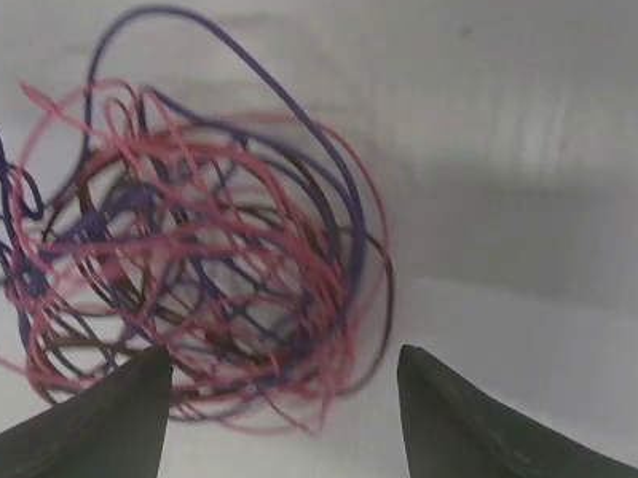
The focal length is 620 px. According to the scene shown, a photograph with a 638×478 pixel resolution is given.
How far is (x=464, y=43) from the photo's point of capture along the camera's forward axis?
0.549 feet

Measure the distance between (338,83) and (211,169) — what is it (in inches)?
1.89

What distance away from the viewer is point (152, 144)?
0.665 feet

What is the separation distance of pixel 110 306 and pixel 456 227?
11.8cm

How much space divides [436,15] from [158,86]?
0.092 m

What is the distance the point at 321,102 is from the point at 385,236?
4.3 cm

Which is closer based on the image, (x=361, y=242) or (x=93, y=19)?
(x=361, y=242)

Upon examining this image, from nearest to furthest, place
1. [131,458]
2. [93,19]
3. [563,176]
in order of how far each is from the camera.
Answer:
[131,458] < [563,176] < [93,19]

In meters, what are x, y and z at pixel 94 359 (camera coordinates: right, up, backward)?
(-0.082, -0.043, -0.220)

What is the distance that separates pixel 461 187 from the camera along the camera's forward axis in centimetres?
17.2

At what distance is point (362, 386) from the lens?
191mm

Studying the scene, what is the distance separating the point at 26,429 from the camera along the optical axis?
8.9 centimetres

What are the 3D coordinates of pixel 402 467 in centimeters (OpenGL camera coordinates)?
(2.6, -7.1, -18.9)

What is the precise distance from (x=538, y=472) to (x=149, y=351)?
0.296 ft

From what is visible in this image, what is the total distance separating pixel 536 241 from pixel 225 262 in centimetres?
9.2

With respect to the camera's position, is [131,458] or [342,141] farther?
[342,141]

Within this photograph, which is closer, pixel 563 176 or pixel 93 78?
pixel 563 176

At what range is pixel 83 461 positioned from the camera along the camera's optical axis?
0.274 feet

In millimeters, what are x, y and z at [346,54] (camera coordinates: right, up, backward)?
(8, 52, -180)

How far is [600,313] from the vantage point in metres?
0.161

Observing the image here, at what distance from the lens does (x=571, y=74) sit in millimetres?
158

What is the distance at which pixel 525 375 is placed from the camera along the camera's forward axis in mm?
171

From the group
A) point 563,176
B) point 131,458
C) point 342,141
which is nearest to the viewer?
point 131,458
